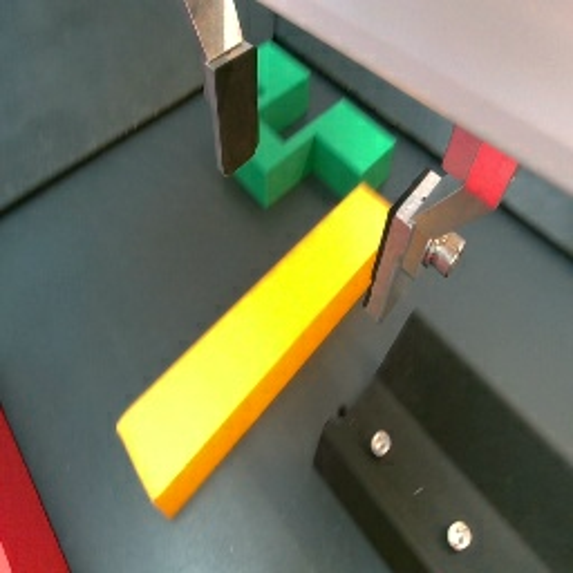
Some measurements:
How far is point (x=316, y=426) from where the picture was taken, in mm? Roughly is fine. Answer in a sentence. Answer: The camera is 215 mm from point (x=316, y=426).
So how far away from us is point (x=518, y=236) in this picture, in mm? Roughly is fine. Tell me briefly. Answer: Roughly 288 mm from the viewpoint.
distance from camera to point (x=361, y=155), in mm? Roughly is fine. Tell me briefly. Answer: 281 mm or so.
Depth of point (x=298, y=117) from the viewer, in mm? Roughly is fine. Tell me briefly. Answer: Looks like 348 mm.
Where along the depth axis is point (x=529, y=285), counting from the camera, in mm? Roughly is fine. Tell me briefly. Answer: Maybe 266 mm.
